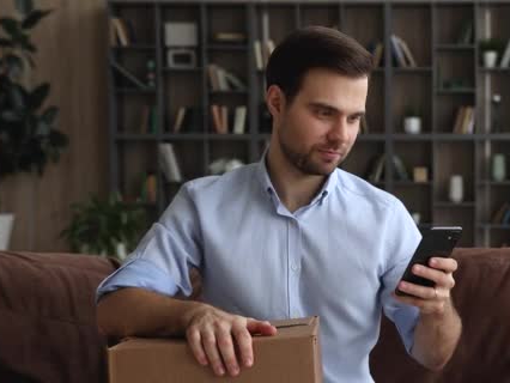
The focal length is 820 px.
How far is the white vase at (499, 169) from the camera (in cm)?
587.9
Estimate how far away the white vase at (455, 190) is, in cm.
593.8
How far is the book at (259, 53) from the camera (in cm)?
586.3
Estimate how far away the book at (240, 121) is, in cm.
588.7
